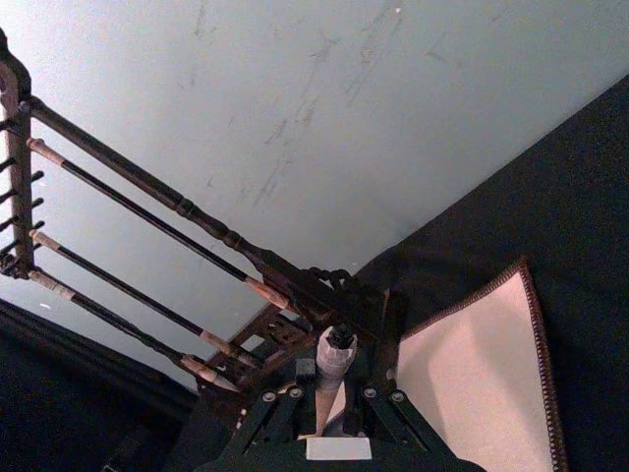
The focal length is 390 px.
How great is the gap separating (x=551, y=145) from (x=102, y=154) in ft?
1.076

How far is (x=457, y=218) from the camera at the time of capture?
0.353 metres

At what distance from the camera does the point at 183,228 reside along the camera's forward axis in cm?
56.6

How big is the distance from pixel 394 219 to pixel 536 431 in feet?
0.914

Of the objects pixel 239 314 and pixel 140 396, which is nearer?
pixel 239 314

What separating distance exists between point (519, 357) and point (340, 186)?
0.262 m

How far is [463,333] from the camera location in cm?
25.3

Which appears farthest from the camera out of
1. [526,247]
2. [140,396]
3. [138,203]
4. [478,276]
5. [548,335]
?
[140,396]

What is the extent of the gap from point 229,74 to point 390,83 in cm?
15.2

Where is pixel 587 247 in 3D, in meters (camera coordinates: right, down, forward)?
(0.151, 0.006, 0.210)

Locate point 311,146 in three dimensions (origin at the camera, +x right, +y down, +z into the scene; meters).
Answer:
(-0.001, -0.092, 0.396)

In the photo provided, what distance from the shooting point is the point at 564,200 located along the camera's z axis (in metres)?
0.246

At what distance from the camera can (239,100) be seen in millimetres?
383

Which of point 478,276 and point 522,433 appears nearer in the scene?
point 522,433

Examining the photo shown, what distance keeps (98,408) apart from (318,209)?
91.8 cm

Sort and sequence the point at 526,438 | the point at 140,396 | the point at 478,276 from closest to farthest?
the point at 526,438 → the point at 478,276 → the point at 140,396

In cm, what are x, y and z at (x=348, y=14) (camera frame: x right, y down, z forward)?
(2.8, -17.3, 29.8)

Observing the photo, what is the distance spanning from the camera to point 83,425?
37.99 inches

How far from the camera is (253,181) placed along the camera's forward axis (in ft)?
1.492

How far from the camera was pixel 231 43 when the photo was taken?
0.343 metres

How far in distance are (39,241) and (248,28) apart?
0.885 ft

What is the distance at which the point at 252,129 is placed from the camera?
15.83 inches

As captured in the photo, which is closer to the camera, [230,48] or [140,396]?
[230,48]
